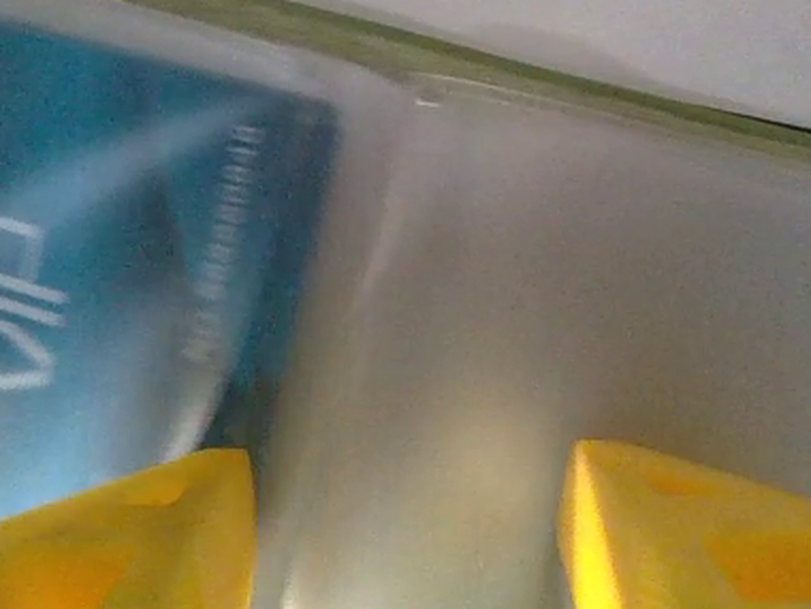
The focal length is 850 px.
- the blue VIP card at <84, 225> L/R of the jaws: Left
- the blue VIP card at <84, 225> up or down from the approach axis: Up
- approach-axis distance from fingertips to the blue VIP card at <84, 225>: 1.6 centimetres
